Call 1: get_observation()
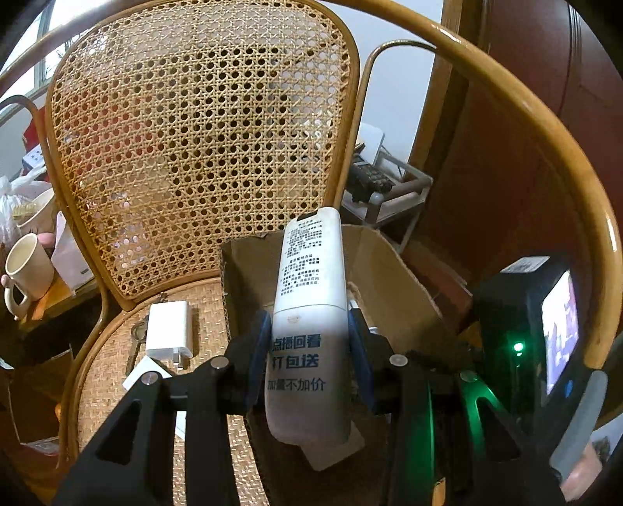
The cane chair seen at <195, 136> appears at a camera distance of 0.211 m.
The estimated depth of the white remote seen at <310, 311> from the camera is 0.106 m.
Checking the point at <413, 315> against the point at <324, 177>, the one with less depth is the point at <413, 315>.
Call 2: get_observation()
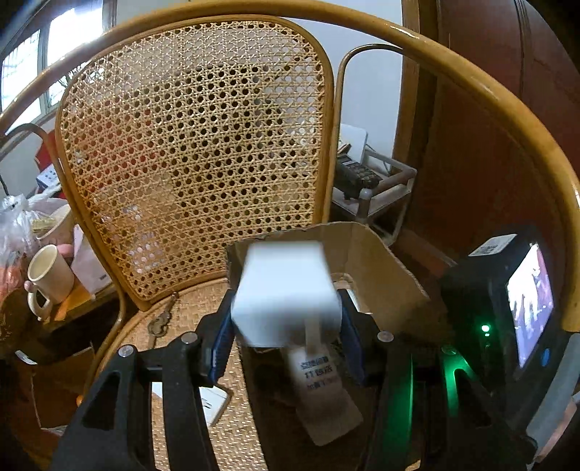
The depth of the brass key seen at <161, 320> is 0.274 m.
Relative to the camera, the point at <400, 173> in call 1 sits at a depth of 0.837 m.
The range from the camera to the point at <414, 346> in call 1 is 0.209 m.
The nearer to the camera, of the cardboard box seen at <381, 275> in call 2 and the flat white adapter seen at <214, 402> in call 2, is the flat white adapter.
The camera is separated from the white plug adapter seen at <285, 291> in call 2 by 0.099 m.
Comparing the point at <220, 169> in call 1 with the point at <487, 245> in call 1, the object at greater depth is the point at <487, 245> in call 1.
